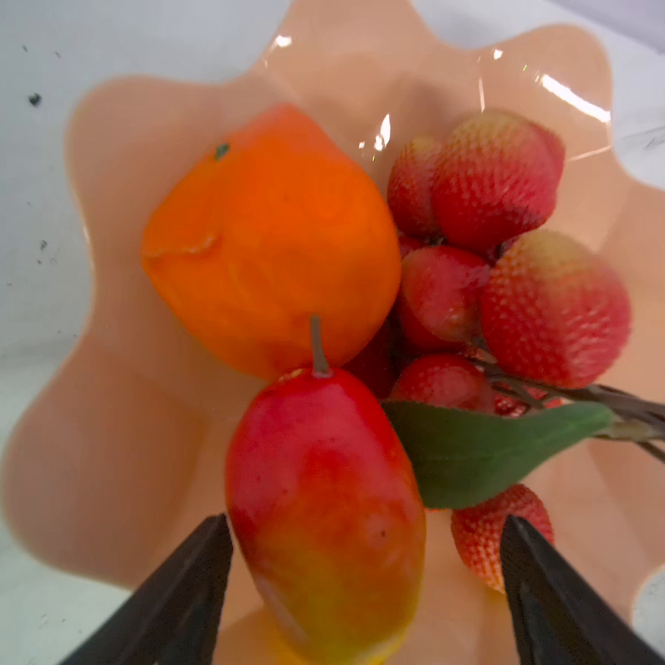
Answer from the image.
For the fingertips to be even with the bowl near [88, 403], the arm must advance 2.4 cm.
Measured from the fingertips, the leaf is 3.7 cm away.
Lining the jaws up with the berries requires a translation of 4.4 cm to the right and 5.2 cm up.
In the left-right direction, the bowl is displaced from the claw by 7.7 cm to the left.
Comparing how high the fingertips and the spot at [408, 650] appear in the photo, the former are higher.
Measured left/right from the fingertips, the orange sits 2.3 cm to the left.
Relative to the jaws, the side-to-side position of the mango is 0.9 cm to the left.
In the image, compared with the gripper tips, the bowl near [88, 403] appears higher.
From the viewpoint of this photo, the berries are 8.8 cm away.
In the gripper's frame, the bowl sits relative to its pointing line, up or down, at 2.4 cm up.
